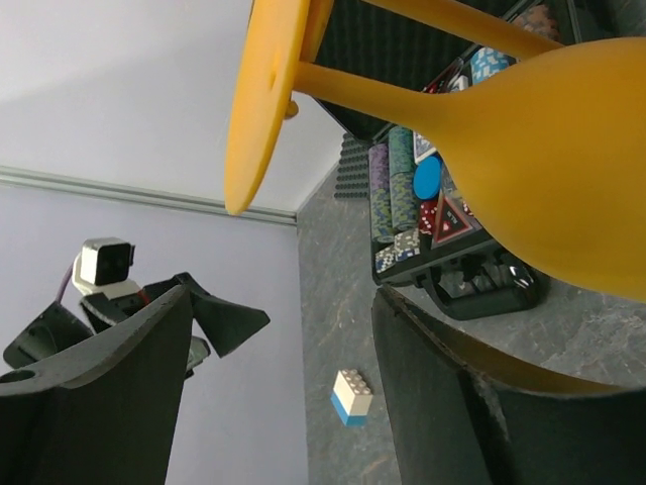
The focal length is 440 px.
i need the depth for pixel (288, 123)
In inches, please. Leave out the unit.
32.5
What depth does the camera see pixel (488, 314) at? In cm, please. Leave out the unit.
46.6
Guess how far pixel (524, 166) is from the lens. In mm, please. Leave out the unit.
118
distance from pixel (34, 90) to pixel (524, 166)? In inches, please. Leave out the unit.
32.5
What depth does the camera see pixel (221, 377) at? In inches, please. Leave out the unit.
36.4
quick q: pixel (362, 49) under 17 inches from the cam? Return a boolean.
false
